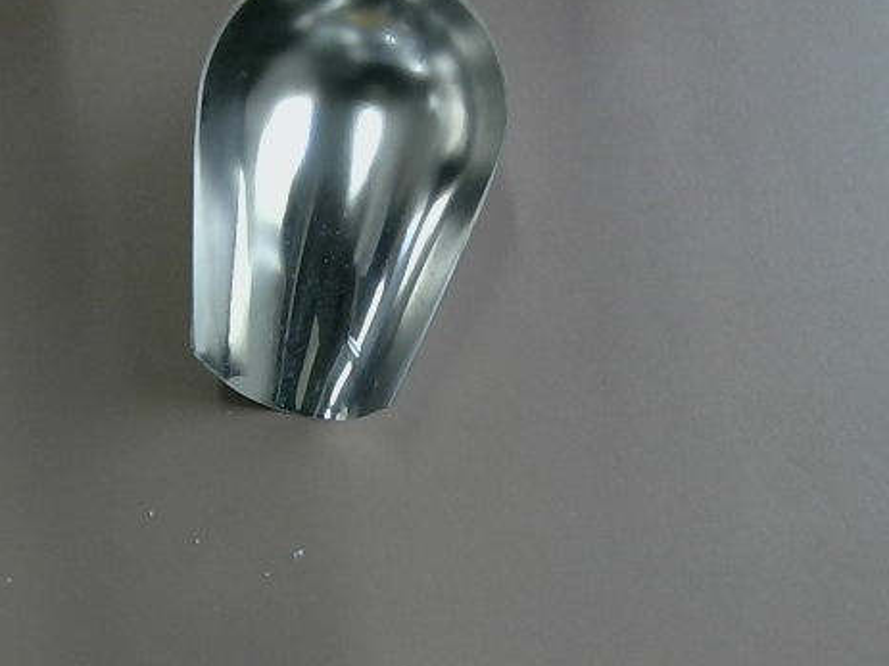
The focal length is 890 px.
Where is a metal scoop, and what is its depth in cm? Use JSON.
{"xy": [340, 233], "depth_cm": 28.7}
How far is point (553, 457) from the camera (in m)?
0.301
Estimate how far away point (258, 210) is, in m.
0.285
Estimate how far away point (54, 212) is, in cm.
31.8
